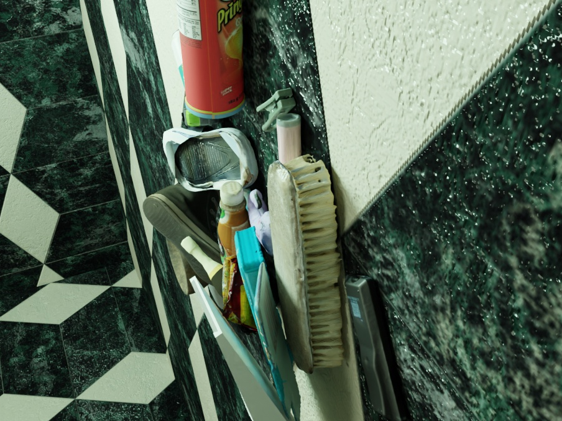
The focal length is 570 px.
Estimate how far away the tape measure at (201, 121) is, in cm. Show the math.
Edges: (182, 114), (220, 126)
Real size parallel to the image plane ≈ 6.1 cm
Size in the image = √((220 - 182)² + (126 - 114)²) = 40 px
Distance = focal length × real size / size in the image = 570 × 6.1 / 40 = 86.9 cm
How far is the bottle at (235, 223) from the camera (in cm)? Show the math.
Edges: (236, 181), (232, 256)
Real size parallel to the image plane ≈ 11.2 cm
Size in the image = √((236 - 232)² + (256 - 181)²) = 75 px
Distance = focal length × real size / size in the image = 570 × 11.2 / 75 = 85.1 cm
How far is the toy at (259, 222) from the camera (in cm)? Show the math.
Edges: (256, 189), (269, 254)
Real size parallel to the image plane ≈ 9.0 cm
Size in the image = √((269 - 256)² + (254 - 189)²) = 66 px
Distance = focal length × real size / size in the image = 570 × 9.0 / 66 = 77.7 cm
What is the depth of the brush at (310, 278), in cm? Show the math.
Edges: (296, 157), (318, 368)
Real size parallel to the image plane ≈ 23.8 cm
Size in the image = √((318 - 296)² + (368 - 157)²) = 212 px
Distance = focal length × real size / size in the image = 570 × 23.8 / 212 = 64.0 cm
